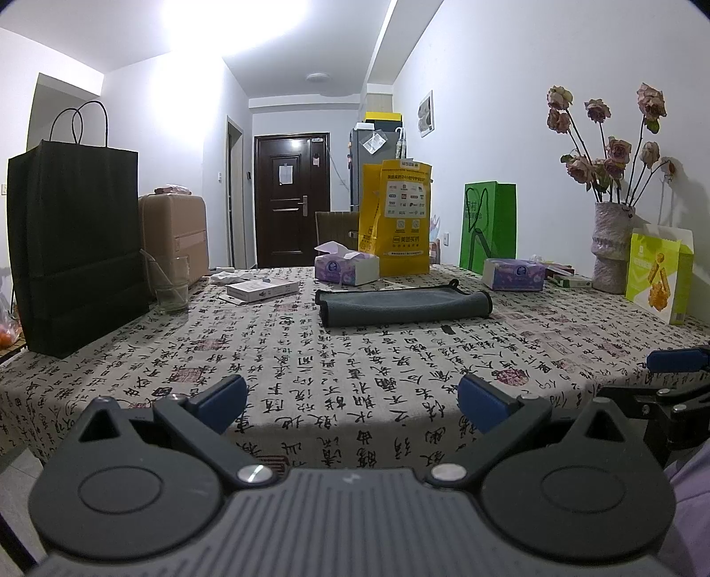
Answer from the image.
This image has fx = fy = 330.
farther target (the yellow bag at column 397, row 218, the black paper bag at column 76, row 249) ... The yellow bag.
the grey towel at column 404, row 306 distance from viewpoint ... 54.6 centimeters.
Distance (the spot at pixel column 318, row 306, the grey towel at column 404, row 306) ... 16.9 centimeters.
